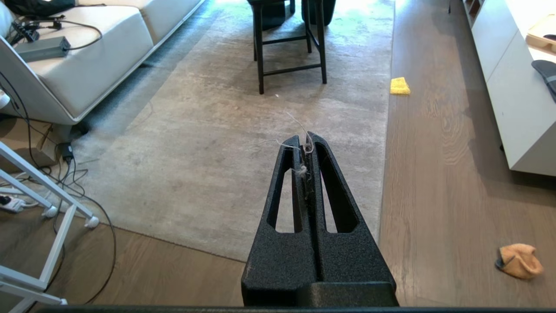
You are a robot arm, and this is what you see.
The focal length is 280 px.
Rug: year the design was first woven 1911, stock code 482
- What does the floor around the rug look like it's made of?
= It looks like wood or wood-effect planks.
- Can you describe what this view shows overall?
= A black two-fingered gripper points out over a room with a wood-look floor and a large greyish rug. A pale sofa and some cables are on the left, a dark stool stands at the far end, and a white cabinet is on the right. A small yellow item and a crumpled tan item lie on the floor.
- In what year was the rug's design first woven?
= 1911
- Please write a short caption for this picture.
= A black gripper reaches out over a living room with a grey rug and a pale sofa.
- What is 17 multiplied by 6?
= 102
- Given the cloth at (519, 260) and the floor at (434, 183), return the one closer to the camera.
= cloth
